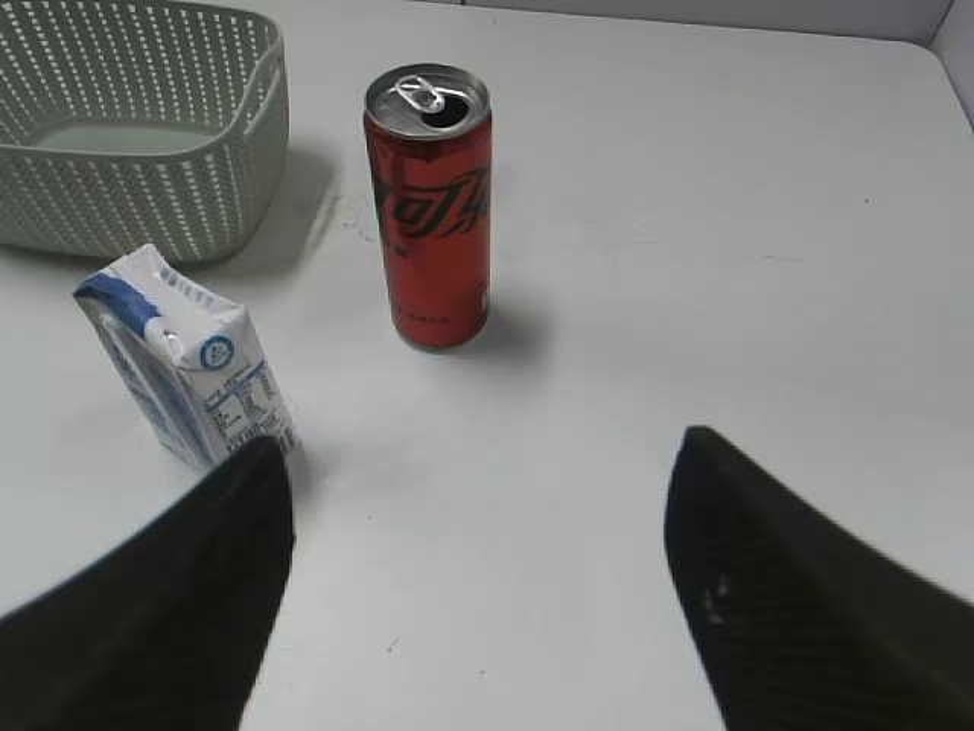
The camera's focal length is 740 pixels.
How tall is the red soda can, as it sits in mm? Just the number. 143
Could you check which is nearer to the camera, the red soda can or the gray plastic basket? red soda can
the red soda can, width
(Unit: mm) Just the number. 51
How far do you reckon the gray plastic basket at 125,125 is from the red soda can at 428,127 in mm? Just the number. 327
